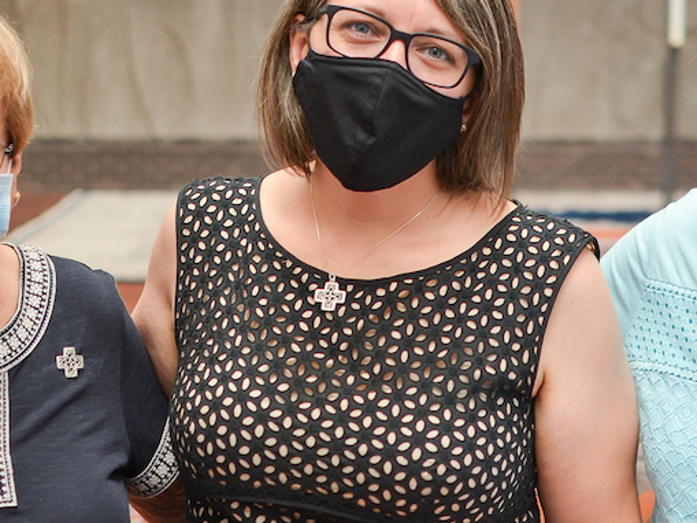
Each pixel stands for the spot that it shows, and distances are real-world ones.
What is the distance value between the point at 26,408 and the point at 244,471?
0.28m

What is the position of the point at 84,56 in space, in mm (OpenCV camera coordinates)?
(-2177, -1687, 9897)

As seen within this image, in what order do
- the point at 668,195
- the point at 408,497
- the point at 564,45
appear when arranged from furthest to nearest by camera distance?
the point at 564,45 → the point at 668,195 → the point at 408,497

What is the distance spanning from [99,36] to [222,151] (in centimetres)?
139

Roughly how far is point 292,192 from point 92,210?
7513 millimetres

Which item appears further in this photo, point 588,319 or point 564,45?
point 564,45

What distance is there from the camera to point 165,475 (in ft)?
5.38

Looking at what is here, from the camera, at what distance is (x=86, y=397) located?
1553 mm

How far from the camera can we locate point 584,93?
961cm

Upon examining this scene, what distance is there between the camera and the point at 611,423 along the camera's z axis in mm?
1543

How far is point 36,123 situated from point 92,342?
0.29m

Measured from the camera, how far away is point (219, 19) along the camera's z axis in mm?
9776

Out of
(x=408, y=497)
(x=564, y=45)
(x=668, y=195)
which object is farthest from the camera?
(x=564, y=45)

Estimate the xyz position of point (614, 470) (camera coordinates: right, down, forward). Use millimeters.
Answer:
(342, 269, 1552)

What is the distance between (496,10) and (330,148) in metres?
0.27

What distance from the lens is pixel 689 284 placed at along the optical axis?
1.59m

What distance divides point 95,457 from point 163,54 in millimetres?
8648

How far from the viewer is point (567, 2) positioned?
9.47 meters

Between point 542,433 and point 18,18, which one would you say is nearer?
point 542,433

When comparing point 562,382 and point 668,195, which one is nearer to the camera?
point 562,382

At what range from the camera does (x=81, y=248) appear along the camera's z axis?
7.47 meters

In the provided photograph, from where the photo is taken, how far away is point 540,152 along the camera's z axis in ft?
31.6

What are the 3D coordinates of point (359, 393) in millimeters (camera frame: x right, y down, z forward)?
(14, 163, 1490)
